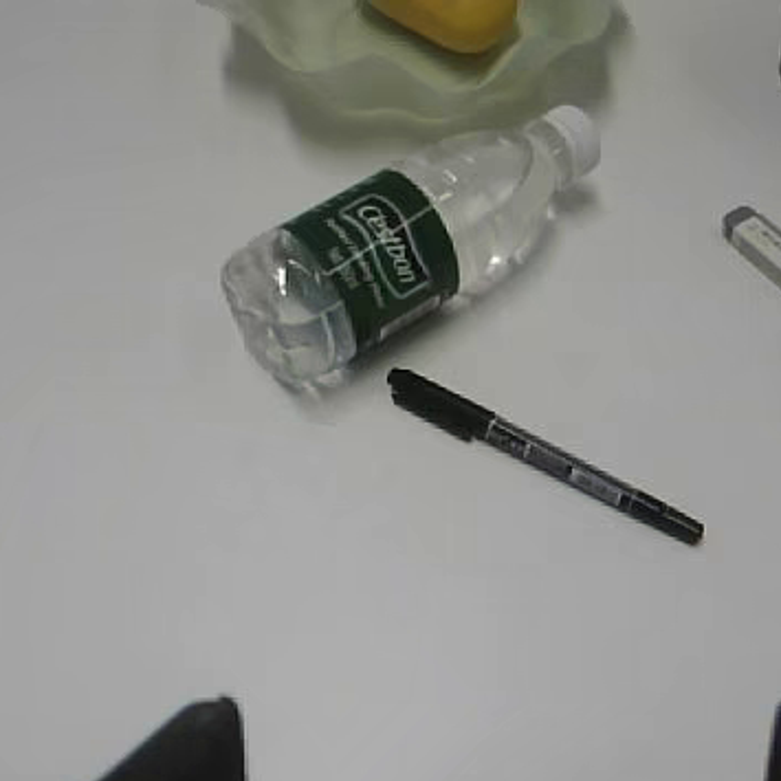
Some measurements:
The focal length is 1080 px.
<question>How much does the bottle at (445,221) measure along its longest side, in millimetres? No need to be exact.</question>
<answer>175 millimeters or so.</answer>
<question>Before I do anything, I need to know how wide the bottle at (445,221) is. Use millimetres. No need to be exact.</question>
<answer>Probably around 56 millimeters.</answer>
